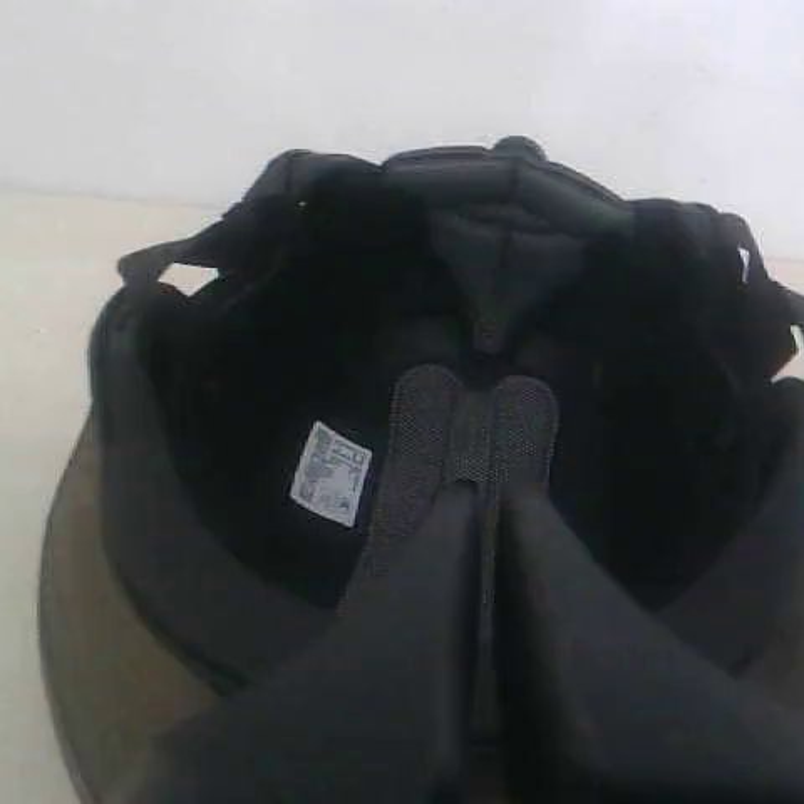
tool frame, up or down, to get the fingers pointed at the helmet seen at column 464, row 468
Down.
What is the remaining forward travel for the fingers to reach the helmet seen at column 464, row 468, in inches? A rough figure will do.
9 inches.
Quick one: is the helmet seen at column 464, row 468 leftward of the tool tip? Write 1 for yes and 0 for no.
1
